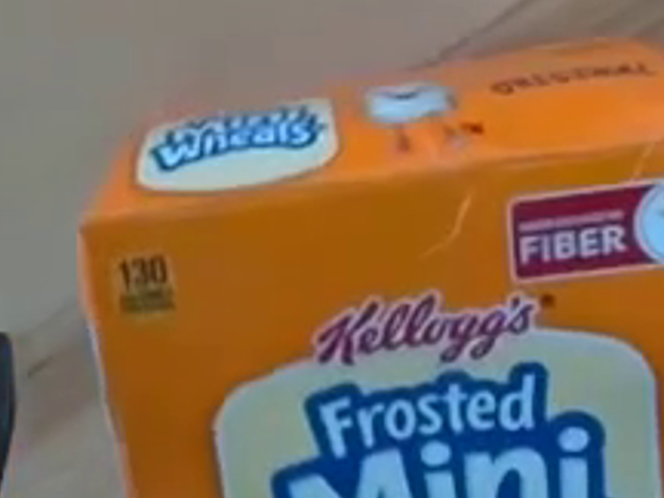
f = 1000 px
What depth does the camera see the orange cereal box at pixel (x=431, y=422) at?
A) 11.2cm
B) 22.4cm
A) 11.2cm
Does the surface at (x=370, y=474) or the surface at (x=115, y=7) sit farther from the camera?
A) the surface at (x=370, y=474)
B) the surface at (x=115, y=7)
B) the surface at (x=115, y=7)
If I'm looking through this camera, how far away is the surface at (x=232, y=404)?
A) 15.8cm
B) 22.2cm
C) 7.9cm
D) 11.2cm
D) 11.2cm
